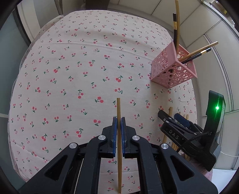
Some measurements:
Measured from the camera, the surface at (54, 99) is 157 mm away.
The camera is separated from the pink perforated holder at (173, 71) by 167 mm.
From the lens, the cherry-print tablecloth at (74, 74) is about 181 mm away.
The surface at (116, 161) lies at roughly 161 mm from the camera.
Relative to the camera, the surface at (61, 51) is deeper than the surface at (48, 144) by 53 mm.
The camera's distance to the surface at (80, 83) comes out to 180 mm.
The surface at (162, 62) is at a depth of 189 mm.
